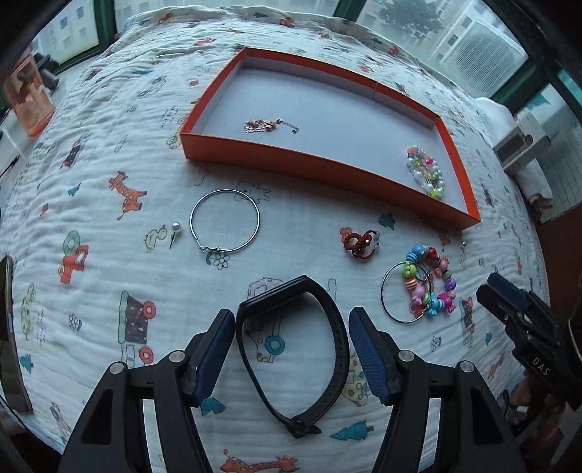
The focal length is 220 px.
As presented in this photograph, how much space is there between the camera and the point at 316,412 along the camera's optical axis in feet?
0.362

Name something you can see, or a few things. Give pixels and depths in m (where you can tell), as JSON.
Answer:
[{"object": "thin chain", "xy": [271, 125]}, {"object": "large silver hoop", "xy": [224, 221]}, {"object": "colourful bead bracelet", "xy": [432, 284]}, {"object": "red knotted ring", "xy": [358, 245]}, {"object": "pale bead bracelet", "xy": [427, 170]}, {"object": "black wristband", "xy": [327, 320], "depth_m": 0.146}]

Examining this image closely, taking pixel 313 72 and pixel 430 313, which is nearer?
pixel 430 313

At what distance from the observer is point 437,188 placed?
211mm

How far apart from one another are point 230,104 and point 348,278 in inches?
7.99

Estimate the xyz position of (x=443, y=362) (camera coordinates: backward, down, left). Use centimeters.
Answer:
(-15.3, 10.2, -14.1)

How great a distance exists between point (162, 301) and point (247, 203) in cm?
9.1

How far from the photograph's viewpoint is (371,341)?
8.6cm

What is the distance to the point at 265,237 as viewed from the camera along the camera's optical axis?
6.10 inches

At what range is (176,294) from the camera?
5.10 inches

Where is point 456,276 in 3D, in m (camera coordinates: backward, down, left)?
(-0.188, 0.025, -0.173)

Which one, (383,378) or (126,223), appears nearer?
(383,378)

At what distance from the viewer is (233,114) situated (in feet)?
0.604

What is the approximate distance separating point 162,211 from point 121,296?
0.068 m

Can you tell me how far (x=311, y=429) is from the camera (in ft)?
0.365

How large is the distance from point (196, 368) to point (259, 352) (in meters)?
0.066

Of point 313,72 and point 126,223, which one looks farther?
point 313,72

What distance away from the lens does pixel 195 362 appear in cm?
7.2
